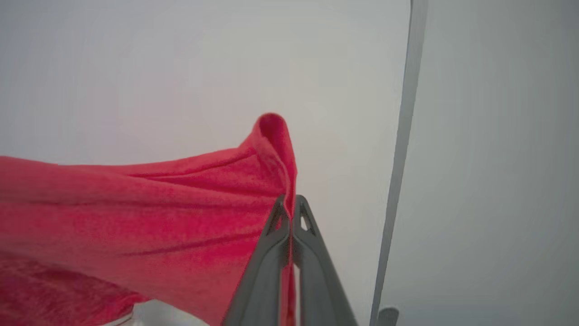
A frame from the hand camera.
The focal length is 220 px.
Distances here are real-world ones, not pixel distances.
Measure the spot at pixel (103, 42) to the spot at pixel (97, 16), straight line.

4.5cm.

Is the distance from the camera to the spot at pixel (97, 16) greater than the distance to the spot at pixel (464, 222)?

No.

Distance from the spot at pixel (384, 214) to the spot at pixel (275, 24)?

41.7cm.

How far from the camera would you say the spot at pixel (474, 65) is?

39.7cm.

How much distance lies between the spot at pixel (474, 65) and the spot at pixel (440, 48), point to point?

7.0cm.

distance from camera to the spot at pixel (384, 214)?

45.9cm.

Depth to the spot at pixel (275, 24), please.

38.7cm.

